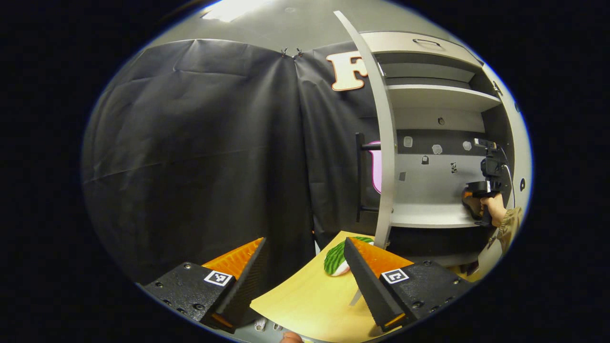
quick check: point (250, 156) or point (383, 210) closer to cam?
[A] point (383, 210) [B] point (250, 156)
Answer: A
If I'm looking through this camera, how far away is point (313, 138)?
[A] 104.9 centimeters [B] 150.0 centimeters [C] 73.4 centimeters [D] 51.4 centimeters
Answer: C
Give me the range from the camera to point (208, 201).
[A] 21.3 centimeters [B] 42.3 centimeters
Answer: B
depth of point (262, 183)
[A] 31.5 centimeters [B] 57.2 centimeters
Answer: B
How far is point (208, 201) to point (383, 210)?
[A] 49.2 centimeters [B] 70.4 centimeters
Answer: A
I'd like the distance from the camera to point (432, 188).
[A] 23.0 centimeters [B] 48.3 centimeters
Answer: B
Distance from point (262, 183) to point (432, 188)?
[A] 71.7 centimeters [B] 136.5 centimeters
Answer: A
